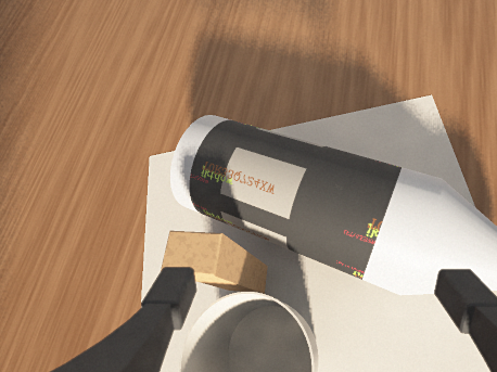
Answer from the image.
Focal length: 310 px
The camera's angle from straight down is 29°.
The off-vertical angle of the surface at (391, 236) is 65°.
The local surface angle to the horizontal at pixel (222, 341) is 85°.
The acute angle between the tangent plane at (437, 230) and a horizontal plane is 27°.
